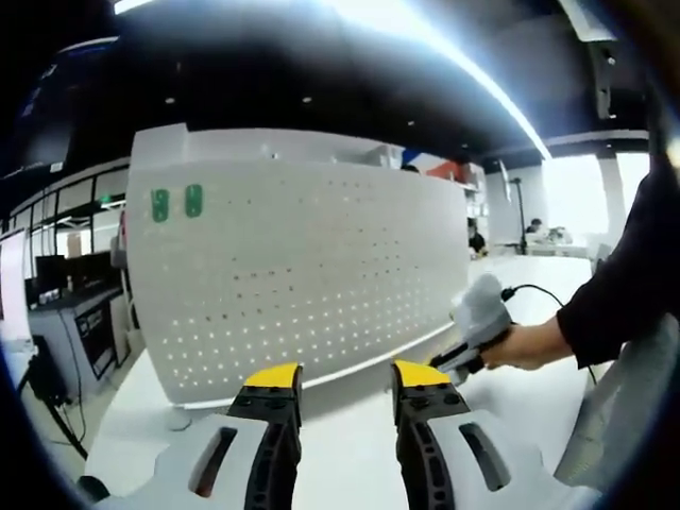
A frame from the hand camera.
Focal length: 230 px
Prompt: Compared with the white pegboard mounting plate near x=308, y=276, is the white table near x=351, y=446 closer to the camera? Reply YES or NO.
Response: YES

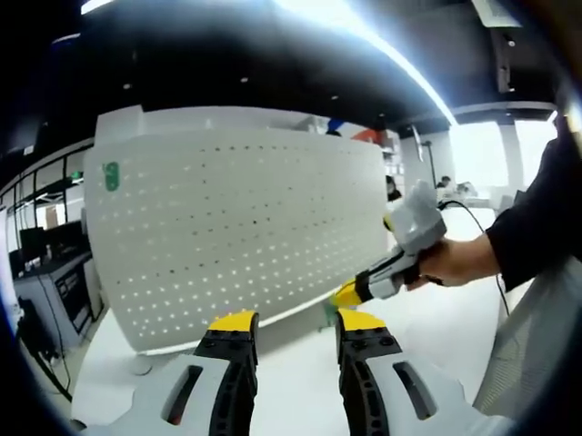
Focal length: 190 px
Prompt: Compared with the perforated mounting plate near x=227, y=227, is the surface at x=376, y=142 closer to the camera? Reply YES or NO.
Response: NO

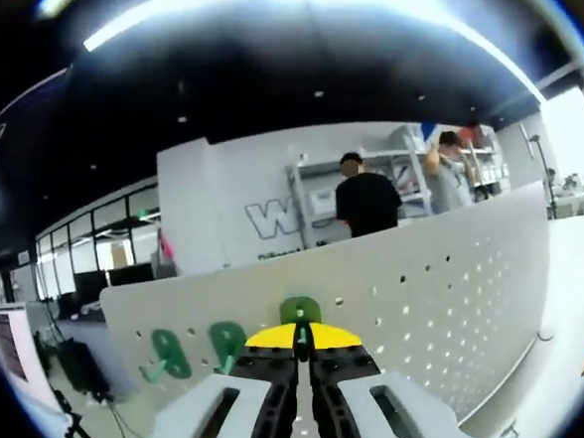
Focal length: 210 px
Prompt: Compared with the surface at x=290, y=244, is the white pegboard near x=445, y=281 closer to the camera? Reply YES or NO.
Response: YES

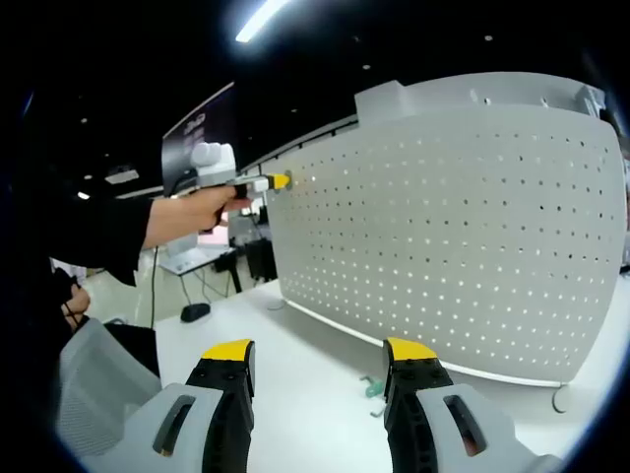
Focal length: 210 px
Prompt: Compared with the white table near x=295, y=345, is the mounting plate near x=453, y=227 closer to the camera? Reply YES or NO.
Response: YES

